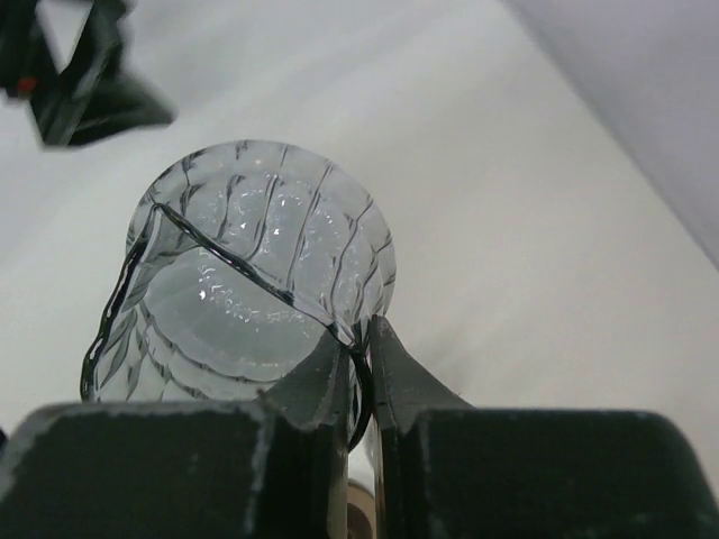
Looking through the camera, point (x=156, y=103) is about 30.6 cm away.
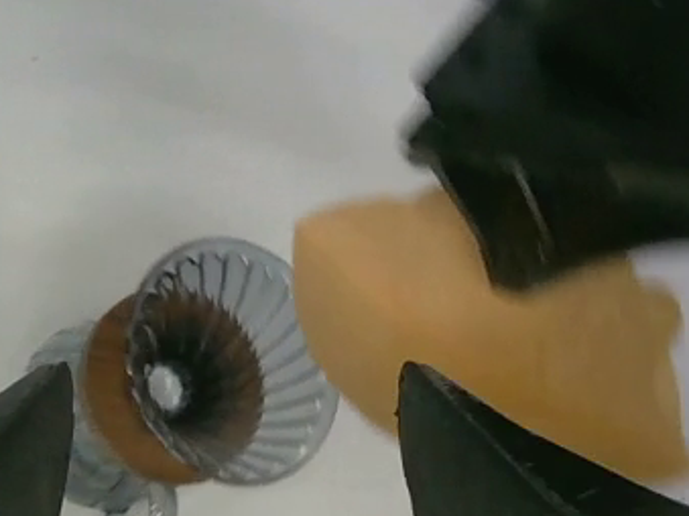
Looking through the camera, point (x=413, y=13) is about 78.3 cm away.
